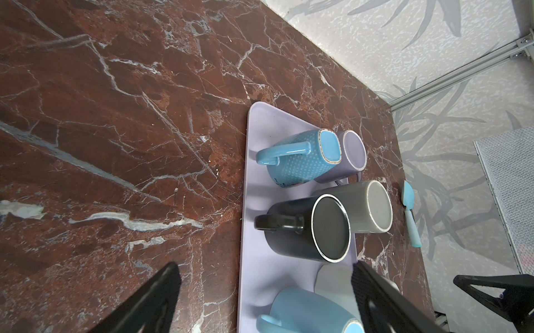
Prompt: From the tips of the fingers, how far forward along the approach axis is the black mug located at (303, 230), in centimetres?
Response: ~10.7 cm

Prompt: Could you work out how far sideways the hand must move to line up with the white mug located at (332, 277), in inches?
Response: right: 4.5 in

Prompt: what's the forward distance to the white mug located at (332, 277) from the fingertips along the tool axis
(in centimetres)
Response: ~13.8 cm

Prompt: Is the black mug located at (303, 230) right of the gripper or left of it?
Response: right

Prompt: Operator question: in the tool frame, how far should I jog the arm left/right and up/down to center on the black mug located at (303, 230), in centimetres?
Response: right: 4.7 cm and down: 7.9 cm

